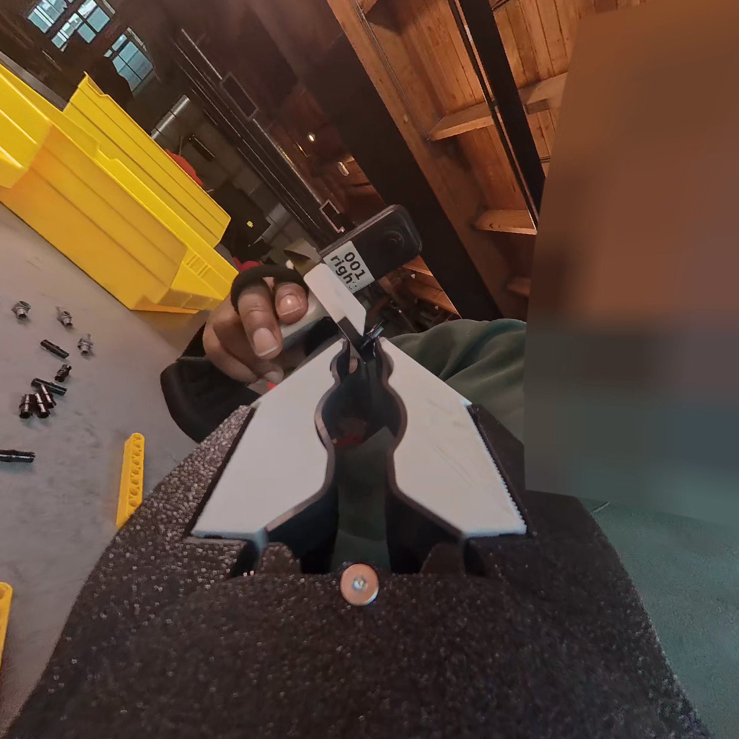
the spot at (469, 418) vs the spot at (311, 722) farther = The spot at (469, 418).
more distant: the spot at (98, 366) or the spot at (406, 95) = The spot at (406, 95).
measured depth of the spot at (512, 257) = 481.3 cm.
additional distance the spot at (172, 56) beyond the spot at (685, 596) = 383.8 cm.
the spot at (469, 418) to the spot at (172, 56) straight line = 595.0 cm.
